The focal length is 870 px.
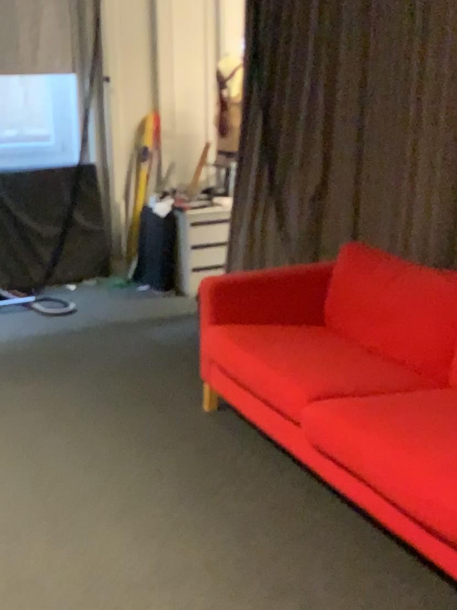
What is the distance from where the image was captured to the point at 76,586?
2612 millimetres

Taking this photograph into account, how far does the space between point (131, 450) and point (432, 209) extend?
1.77 meters

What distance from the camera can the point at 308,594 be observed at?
258 cm

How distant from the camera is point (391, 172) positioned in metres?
4.33

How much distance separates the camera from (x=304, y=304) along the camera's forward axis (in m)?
4.05

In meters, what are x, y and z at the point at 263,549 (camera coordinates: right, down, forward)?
(0.12, 0.81, 2.83)

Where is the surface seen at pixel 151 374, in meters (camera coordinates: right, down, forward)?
(-0.41, 0.37, 4.53)

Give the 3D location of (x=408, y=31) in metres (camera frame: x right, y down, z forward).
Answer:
(0.82, -1.25, 4.10)

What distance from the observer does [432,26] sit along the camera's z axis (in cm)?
395

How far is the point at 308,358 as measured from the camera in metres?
3.47

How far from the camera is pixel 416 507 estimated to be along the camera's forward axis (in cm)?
247

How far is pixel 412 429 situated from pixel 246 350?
104 centimetres

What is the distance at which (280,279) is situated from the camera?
4046 millimetres

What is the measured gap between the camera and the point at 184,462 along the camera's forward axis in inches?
138
